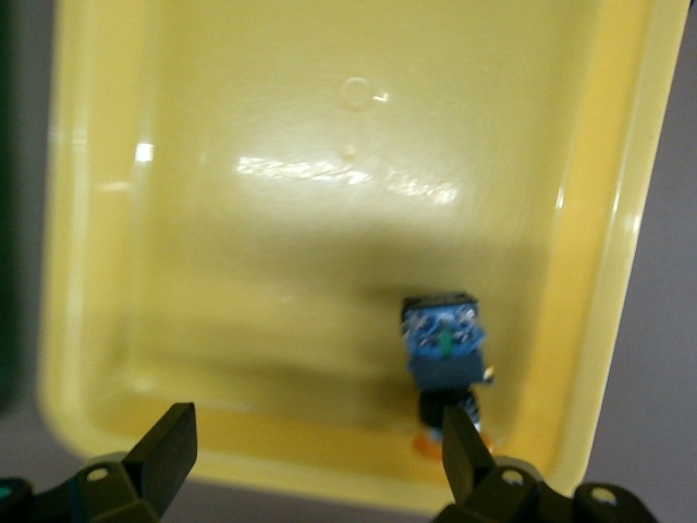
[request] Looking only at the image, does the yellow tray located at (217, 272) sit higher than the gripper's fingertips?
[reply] Yes.
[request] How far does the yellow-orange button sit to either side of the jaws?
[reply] 5.2cm to the right.
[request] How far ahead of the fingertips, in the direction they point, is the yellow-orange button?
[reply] Approx. 4.3cm.
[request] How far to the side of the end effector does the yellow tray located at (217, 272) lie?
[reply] 6.0cm to the left.
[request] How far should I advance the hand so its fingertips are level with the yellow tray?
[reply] Approx. 6.8cm.
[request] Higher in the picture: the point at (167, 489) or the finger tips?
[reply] The finger tips.
